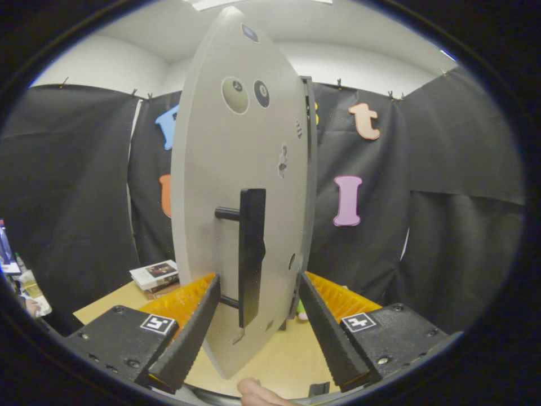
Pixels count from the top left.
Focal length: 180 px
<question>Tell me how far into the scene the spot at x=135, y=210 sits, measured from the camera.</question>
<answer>~96.7 centimetres</answer>
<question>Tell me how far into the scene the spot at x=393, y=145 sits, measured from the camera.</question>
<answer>~82.5 centimetres</answer>
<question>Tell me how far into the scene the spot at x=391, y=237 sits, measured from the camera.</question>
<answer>~87.9 centimetres</answer>
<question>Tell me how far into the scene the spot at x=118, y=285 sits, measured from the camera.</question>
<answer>~75.8 centimetres</answer>
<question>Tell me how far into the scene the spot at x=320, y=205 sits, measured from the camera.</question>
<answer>~92.6 centimetres</answer>
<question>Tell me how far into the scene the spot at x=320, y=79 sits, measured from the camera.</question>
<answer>~86.3 centimetres</answer>
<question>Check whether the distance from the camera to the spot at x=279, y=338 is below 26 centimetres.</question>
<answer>no</answer>
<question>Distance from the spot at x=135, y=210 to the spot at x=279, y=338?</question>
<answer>~118.2 centimetres</answer>
